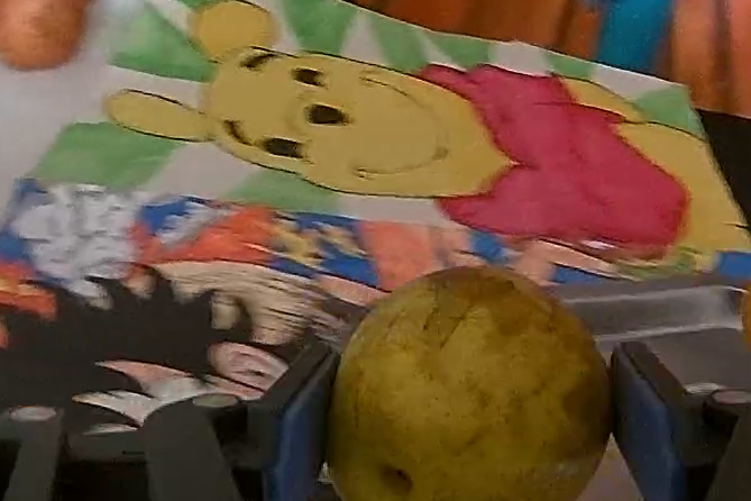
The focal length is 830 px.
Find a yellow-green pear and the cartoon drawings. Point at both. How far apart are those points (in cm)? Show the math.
Yellow-green pear: pixel (468, 410), depth ≈ 12.1 cm
Cartoon drawings: pixel (356, 124), depth ≈ 45.5 cm
Gap across the image ≈ 8.6 cm
Depth gap = 45.5 − 12.1 = 33.4 cm
Straight-line distance = √(gap across the image² + depth gap²) = √(8.6² + 33.4²) = 34.5 cm
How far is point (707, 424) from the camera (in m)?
0.108
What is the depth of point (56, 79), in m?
0.415
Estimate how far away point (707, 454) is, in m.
0.102
